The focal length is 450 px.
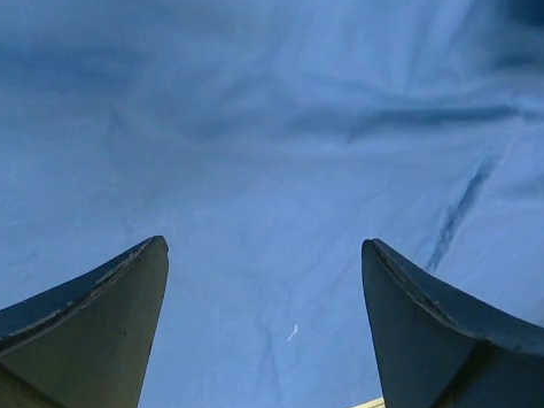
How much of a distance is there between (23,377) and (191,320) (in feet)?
0.812

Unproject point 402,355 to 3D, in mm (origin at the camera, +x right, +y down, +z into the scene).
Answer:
(29, 34, 100)

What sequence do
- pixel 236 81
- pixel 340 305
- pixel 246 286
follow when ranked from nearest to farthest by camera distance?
pixel 236 81
pixel 246 286
pixel 340 305

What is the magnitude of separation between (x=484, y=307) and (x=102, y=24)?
7.03 inches

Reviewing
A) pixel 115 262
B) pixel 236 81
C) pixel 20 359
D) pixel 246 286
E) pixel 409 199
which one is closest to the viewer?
pixel 20 359

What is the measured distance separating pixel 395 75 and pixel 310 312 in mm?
196

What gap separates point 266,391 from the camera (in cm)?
40.3

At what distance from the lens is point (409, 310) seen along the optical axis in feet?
0.309

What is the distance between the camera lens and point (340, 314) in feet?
1.274

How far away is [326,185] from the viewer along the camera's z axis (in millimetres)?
297

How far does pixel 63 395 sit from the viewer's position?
0.080 m

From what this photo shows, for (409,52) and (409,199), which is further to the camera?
(409,199)

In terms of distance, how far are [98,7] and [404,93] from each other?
18.6cm

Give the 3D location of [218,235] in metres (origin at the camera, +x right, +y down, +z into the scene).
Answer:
(-0.033, 0.019, 0.279)

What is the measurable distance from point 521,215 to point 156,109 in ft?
1.249

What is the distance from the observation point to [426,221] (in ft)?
1.219

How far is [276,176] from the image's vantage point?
0.274 metres

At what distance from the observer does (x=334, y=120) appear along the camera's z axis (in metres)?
0.270

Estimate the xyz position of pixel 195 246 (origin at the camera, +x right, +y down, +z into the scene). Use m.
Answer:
(-0.047, 0.025, 0.275)

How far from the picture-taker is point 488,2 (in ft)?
0.894

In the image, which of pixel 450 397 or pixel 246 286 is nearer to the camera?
pixel 450 397

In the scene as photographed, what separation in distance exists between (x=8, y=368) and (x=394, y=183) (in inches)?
11.59
